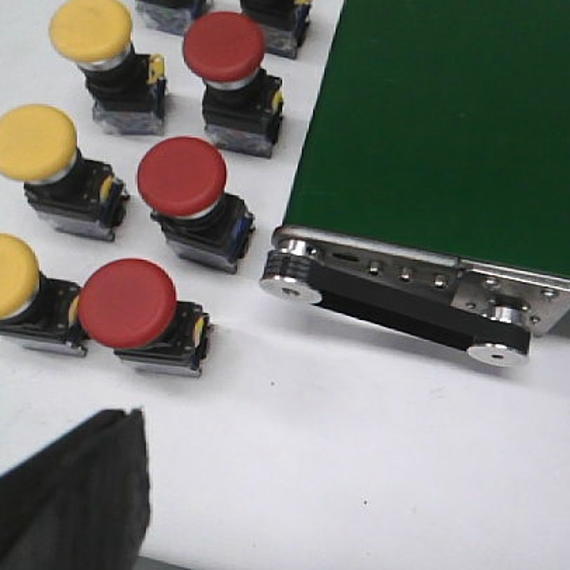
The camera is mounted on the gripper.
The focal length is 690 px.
Q: If this photo were rotated 90 degrees counterclockwise, would the red button at <128, 301> end up nearer the bottom or top?
Options: bottom | top
A: bottom
Q: If the red button at <128, 301> were pushed sideways toward the image's nearest edge, would it go left or right?
Options: right | left
A: left
